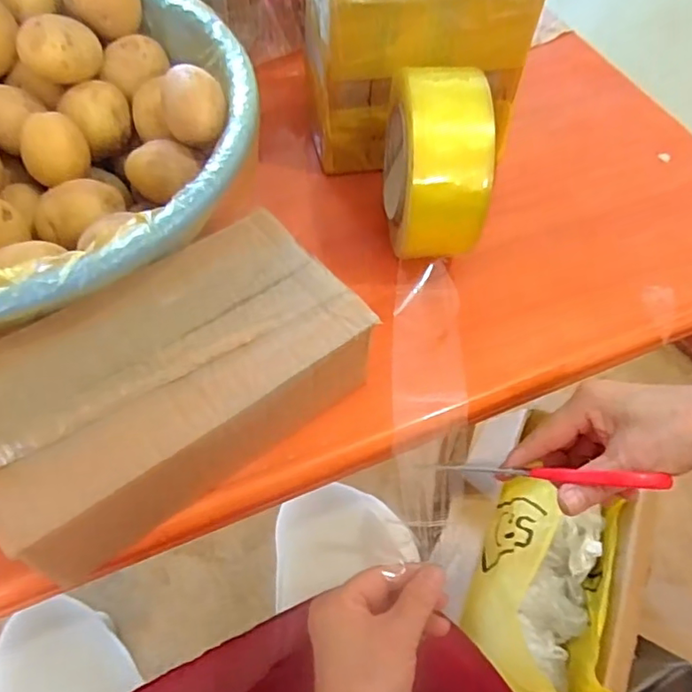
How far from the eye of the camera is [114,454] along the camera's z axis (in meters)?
0.26

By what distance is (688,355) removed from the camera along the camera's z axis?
120.3cm

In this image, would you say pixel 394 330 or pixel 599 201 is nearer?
pixel 394 330

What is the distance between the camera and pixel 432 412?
37.0cm

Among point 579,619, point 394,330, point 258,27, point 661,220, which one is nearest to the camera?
point 394,330

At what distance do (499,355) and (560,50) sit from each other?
15.62 inches

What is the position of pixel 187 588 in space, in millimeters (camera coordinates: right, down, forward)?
(-269, 413, 958)

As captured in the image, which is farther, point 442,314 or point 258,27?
point 258,27

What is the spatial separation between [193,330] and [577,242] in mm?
325

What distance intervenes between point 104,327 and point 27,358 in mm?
39

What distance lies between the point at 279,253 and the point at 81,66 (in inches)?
7.90

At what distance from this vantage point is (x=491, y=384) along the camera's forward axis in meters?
0.38

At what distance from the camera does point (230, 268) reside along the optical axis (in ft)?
1.09

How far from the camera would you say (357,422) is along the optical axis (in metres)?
0.36

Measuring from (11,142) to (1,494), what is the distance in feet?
0.83

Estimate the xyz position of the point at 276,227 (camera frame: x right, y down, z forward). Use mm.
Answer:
(-42, -72, 353)

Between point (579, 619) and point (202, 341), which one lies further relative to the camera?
point (579, 619)

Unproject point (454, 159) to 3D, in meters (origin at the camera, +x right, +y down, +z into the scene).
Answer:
(0.067, -0.113, 0.356)

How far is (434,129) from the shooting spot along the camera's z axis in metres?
0.35

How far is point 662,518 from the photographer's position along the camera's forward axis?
1.05 m

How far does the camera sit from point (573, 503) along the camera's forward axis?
31.2cm

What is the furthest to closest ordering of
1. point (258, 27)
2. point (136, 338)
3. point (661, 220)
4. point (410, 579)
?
1. point (258, 27)
2. point (661, 220)
3. point (410, 579)
4. point (136, 338)

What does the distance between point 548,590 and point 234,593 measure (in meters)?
0.53
